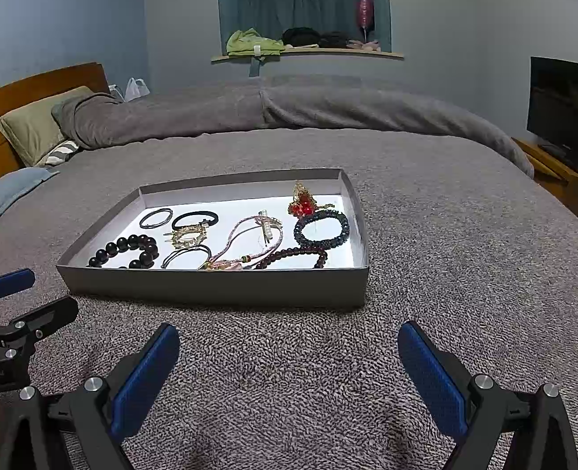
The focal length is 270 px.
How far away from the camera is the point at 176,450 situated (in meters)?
0.11

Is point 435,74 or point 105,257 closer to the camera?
point 105,257

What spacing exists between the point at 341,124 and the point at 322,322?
649 mm

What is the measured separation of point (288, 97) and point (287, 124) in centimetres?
9.1

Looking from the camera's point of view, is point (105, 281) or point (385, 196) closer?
point (105, 281)

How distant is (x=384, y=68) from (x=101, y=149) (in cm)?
212.0

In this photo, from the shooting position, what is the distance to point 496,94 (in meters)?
1.45

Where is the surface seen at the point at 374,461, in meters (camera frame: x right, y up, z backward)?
(0.047, -0.120, -0.103)

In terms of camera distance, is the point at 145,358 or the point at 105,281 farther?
the point at 105,281

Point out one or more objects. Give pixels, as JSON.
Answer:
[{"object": "pink cord bracelet", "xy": [244, 243]}]

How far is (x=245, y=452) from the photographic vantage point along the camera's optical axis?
115 millimetres

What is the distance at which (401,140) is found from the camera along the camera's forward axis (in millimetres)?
591

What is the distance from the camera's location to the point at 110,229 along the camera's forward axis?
298 mm

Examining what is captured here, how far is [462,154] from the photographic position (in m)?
0.51

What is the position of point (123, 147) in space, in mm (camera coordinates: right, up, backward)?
(-601, 327, -830)

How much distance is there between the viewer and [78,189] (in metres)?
0.53

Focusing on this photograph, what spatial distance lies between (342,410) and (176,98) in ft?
4.22

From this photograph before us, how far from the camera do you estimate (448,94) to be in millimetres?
1866
